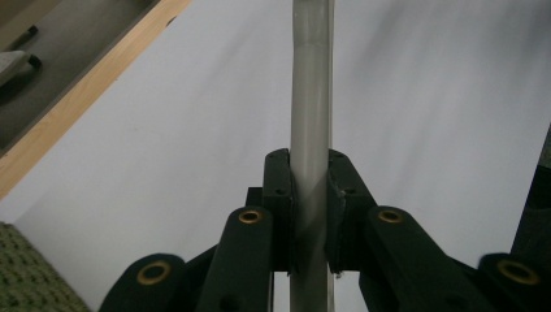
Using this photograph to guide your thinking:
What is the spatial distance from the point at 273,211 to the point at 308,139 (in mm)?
28

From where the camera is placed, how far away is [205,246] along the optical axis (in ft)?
0.893

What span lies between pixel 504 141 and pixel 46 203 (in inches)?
19.53

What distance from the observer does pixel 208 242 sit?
0.273m

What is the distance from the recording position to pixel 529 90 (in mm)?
276

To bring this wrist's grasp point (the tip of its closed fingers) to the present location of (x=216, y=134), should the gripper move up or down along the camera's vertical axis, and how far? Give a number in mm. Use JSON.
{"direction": "up", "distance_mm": 32}

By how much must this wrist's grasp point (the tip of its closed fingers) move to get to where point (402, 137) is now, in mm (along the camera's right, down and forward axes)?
(117, -26, 169)

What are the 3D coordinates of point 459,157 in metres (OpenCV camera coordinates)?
(0.171, 0.002, 0.262)

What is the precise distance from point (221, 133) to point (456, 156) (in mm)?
243

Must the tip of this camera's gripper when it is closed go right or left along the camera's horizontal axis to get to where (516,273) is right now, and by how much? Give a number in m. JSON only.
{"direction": "right", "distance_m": 0.040}

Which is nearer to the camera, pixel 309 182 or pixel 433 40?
pixel 309 182

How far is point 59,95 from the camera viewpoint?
1.348m

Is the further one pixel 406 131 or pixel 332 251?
pixel 406 131

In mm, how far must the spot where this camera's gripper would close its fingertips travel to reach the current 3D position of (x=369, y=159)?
185

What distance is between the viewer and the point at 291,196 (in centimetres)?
8.0

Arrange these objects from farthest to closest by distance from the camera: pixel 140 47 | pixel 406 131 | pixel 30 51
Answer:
pixel 30 51 → pixel 140 47 → pixel 406 131

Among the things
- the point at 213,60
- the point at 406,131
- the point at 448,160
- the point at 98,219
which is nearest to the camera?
the point at 448,160

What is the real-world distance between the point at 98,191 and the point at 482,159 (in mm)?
404

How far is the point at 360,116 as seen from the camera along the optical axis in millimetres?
303

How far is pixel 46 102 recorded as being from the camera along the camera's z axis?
1346mm

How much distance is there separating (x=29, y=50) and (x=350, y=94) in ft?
6.532

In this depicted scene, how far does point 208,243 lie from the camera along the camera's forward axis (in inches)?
10.73

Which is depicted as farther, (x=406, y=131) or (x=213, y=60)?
(x=213, y=60)

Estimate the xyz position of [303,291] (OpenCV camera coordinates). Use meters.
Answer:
(0.008, 0.042, 0.087)

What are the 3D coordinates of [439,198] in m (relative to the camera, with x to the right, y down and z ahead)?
(0.146, 0.038, 0.249)

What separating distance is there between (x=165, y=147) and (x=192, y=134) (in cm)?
3.6

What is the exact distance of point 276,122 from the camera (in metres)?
0.320
